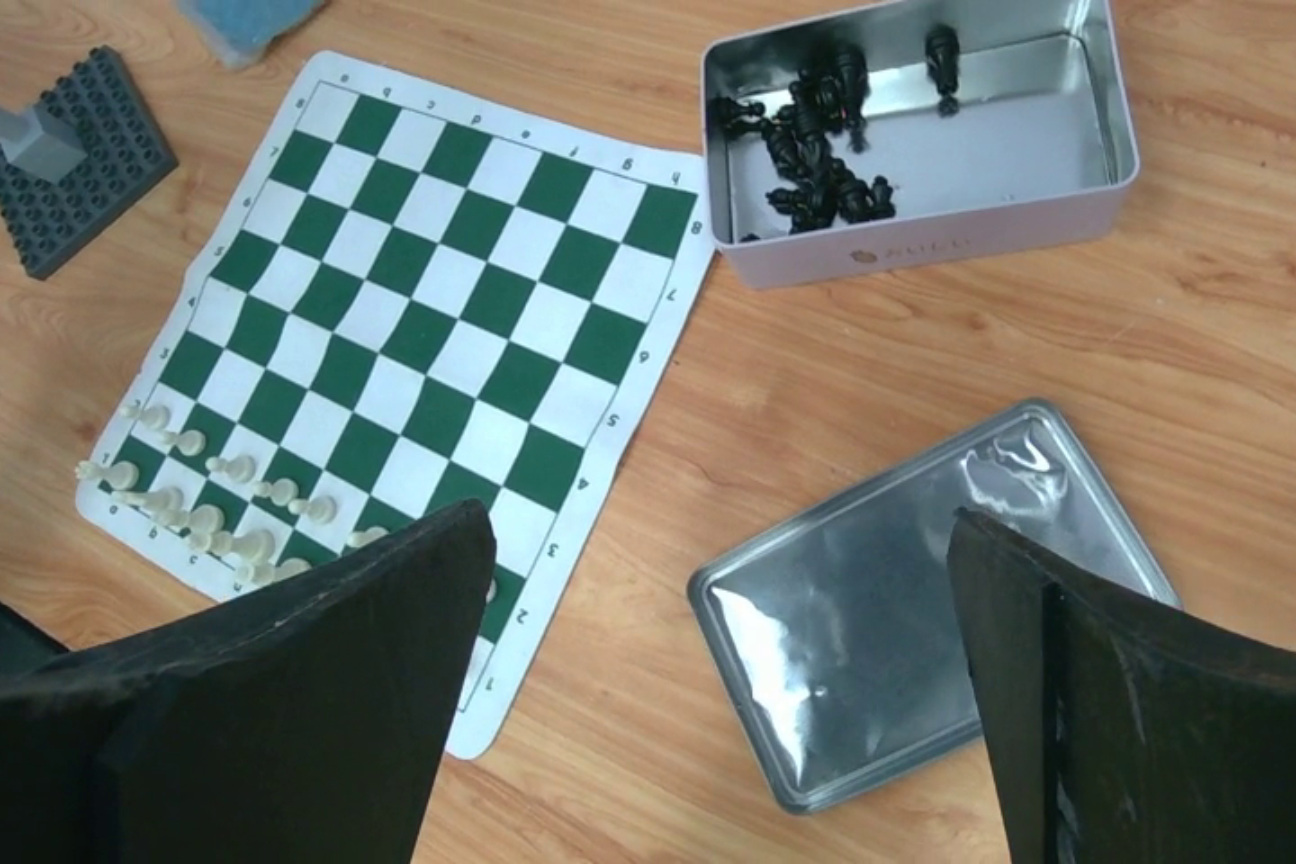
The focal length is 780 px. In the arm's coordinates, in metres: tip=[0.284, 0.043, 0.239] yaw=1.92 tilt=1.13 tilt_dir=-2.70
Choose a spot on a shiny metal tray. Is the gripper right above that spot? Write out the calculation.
Shiny metal tray: at (821, 602)
Spot straight below the gripper: (837, 577)
Gap right in the image ≈ -0.009 m
Gap up in the image ≈ -0.012 m
Image right, in the arm's axes = (cos(yaw), sin(yaw)) = (cos(1.92), sin(1.92)) = (-0.342, 0.940)
Image up, in the arm's axes = (-sin(yaw), cos(yaw)) = (-0.940, -0.342)
Move = gap right × image right + gap up × image up = -0.009 × (-0.342, 0.940) + (-0.012) × (-0.940, -0.342) = (0.014, -0.004) m
New position = tip + move = (0.284, 0.043) + (0.014, -0.004) = (0.298, 0.039) m
Distance to move = √(0.014² + (-0.004)²) = 0.015 m
Lined up (within 0.02 m)? 0.015 < 0.02, so yes
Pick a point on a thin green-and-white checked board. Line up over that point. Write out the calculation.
Thin green-and-white checked board: at (445, 274)
Spot straight below the gripper: (837, 577)
Gap right in the image ≈ -0.225 m
Gap up in the image ≈ 0.177 m
Image right, in the arm's axes = (cos(yaw), sin(yaw)) = (cos(1.92), sin(1.92)) = (-0.342, 0.940)
Image up, in the arm's axes = (-sin(yaw), cos(yaw)) = (-0.940, -0.342)
Move = gap right × image right + gap up × image up = -0.225 × (-0.342, 0.940) + 0.177 × (-0.940, -0.342) = (-0.089, -0.272) m
New position = tip + move = (0.284, 0.043) + (-0.089, -0.272) = (0.195, -0.229) m
Distance to move = √((-0.089)² + (-0.272)²) = 0.286 m
Lined up to begin with (within 0.02 m)? 0.286 ≥ 0.02, so no
